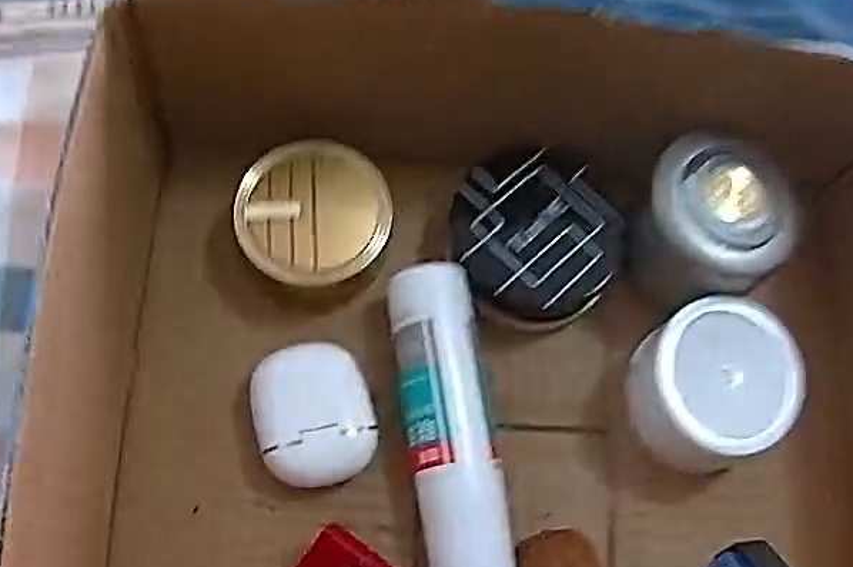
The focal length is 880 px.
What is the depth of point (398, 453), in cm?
34.1
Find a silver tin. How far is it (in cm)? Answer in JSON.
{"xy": [726, 208], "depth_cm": 32.4}
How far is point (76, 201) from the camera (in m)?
0.274
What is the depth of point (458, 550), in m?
0.306
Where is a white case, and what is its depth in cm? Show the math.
Location: (313, 418)
Edge pixels: (297, 344), (328, 487)
Size in pixels = √((328 - 297)² + (487 - 344)²) = 146 px
True size ≈ 5.5 cm
Depth = focal length × true size / size in pixels = 880 × 5.5 / 146 = 33.2 cm
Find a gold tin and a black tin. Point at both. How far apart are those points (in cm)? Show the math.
Gold tin: at (313, 218), depth ≈ 34.5 cm
Black tin: at (537, 237), depth ≈ 35.1 cm
Gap in the image plane ≈ 9.1 cm
Depth gap = 35.1 - 34.5 = 0.6 cm
Distance = √(gap in the image plane² + depth gap²) = √(9.1² + 0.6²) = 9.1 cm
